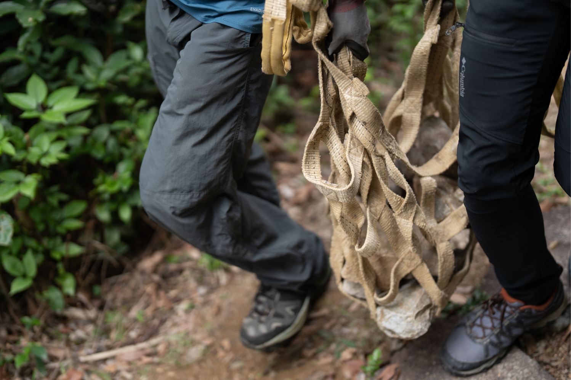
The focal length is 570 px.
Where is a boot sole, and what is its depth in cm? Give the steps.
Position in the image: (285, 332)
Edges: (260, 350), (310, 298)
Apparent size = sqrt((310 - 260)**2 + (350 - 298)**2) = 72 px
Actual size ~ 16.7 cm
Depth = focal length * actual size / apparent size = 570 * 16.7 / 72 = 132.2 cm
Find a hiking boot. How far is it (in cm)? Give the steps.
Position in the image: (495, 330)
Edges: (442, 362), (563, 290)
Apparent size = sqrt((563 - 442)**2 + (362 - 290)**2) = 141 px
Actual size ~ 26.2 cm
Depth = focal length * actual size / apparent size = 570 * 26.2 / 141 = 105.9 cm
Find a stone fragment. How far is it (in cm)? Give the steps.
Position in the image: (406, 313)
Edges: (385, 333), (427, 294)
Apparent size = sqrt((427 - 385)**2 + (333 - 294)**2) = 57 px
Actual size ~ 10.7 cm
Depth = focal length * actual size / apparent size = 570 * 10.7 / 57 = 107.0 cm
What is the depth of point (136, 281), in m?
1.62
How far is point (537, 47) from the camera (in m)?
0.79
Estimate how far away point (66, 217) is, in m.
1.50
